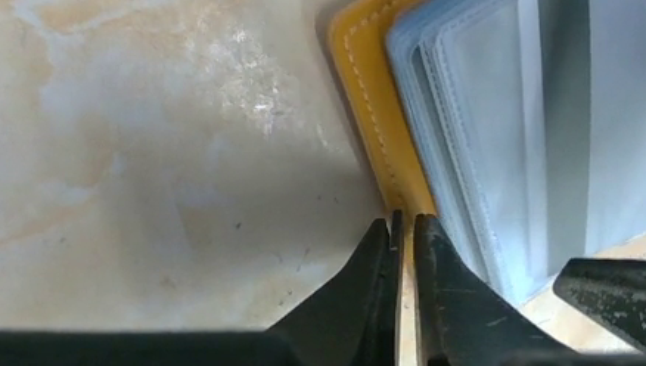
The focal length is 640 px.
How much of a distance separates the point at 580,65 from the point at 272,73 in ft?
0.23

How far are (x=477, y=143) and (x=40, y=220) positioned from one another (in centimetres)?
8.7

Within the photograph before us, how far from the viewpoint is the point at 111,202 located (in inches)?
4.71

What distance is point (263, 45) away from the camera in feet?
0.40

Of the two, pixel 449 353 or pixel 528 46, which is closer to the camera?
pixel 449 353

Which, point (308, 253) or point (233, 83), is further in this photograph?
point (308, 253)

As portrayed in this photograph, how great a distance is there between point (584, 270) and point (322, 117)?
0.07 metres

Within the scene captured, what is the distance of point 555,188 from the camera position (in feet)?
0.50

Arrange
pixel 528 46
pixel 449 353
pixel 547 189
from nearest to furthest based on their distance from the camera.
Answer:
pixel 449 353 < pixel 528 46 < pixel 547 189

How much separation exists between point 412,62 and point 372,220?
0.133 feet

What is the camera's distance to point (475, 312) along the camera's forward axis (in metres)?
0.09

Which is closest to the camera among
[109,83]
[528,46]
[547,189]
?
[109,83]

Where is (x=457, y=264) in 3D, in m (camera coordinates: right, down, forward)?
(0.023, 0.014, 0.109)

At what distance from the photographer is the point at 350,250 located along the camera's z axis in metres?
0.15

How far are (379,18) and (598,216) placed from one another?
81 millimetres

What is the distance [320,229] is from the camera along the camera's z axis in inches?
5.68

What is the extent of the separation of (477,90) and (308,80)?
36mm

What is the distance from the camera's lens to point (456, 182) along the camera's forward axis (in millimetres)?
145

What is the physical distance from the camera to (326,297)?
9.6cm

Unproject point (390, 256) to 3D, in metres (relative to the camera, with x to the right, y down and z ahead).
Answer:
(0.013, 0.013, 0.117)

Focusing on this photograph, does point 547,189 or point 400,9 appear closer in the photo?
point 400,9

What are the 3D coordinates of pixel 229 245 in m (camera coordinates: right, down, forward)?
(-0.019, 0.013, 0.134)

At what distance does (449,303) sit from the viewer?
0.09m
